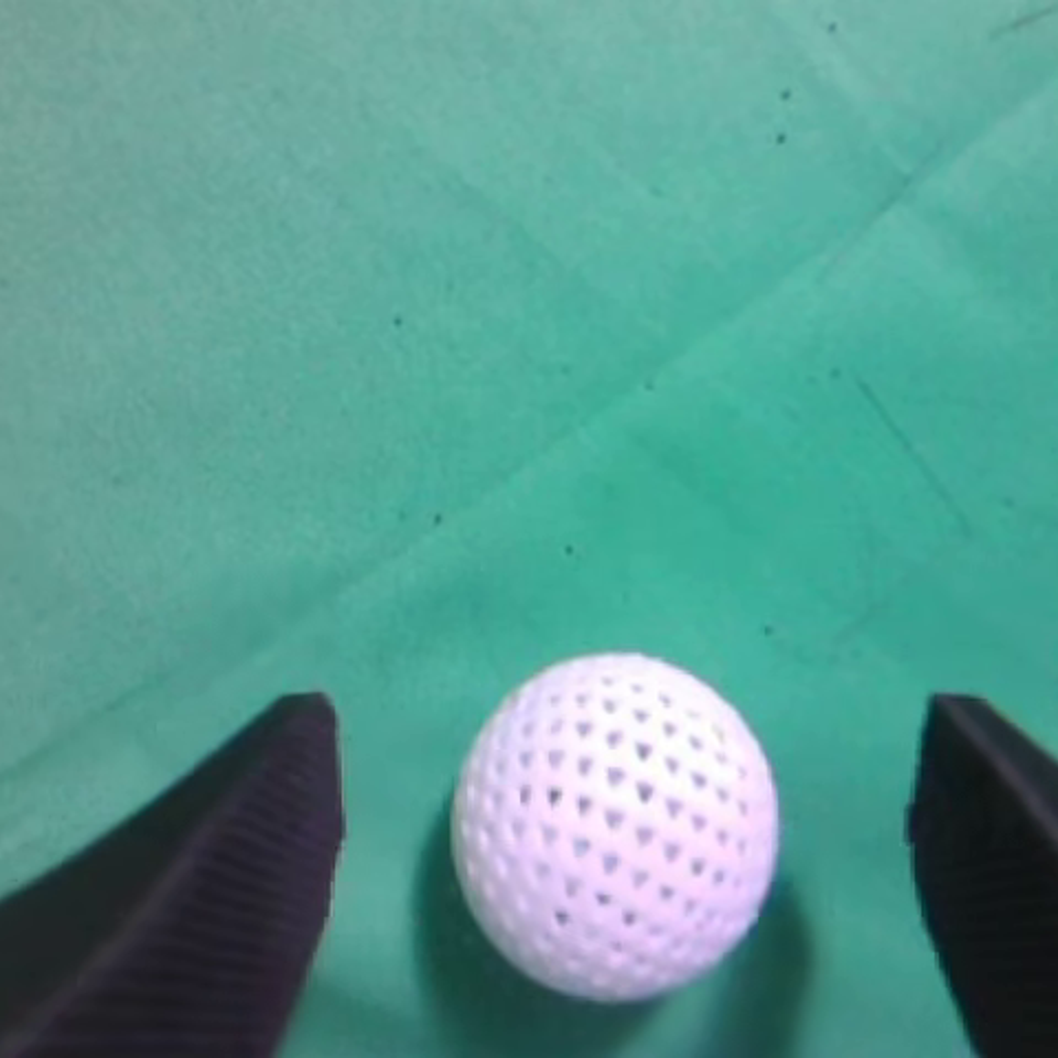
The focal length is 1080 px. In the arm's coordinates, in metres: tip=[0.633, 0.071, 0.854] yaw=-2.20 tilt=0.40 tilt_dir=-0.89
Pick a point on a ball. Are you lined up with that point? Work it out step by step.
Ball: at (613, 827)
Where the gripper would land: (637, 778)
Offset right in the picture ≈ -0.002 m
Offset up in the picture ≈ -0.005 m
Picture right, in the arm's axes = (cos(yaw), sin(yaw)) = (cos(-2.20), sin(-2.20)) = (-0.589, -0.808)
Picture up, in the arm's axes = (-sin(yaw), cos(yaw)) = (0.808, -0.589)
Move = offset right * picture right + offset up * picture up = -0.002 * (-0.589, -0.808) + (-0.005) * (0.808, -0.589) = (-0.003, 0.005) m
Goal = tip + move = (0.633, 0.071) + (-0.003, 0.005) = (0.630, 0.076) m
Distance to move = sqrt((-0.003)^2 + 0.005^2) = 0.006 m
Lined up (within 0.02 m)? 0.006 < 0.02, so yes
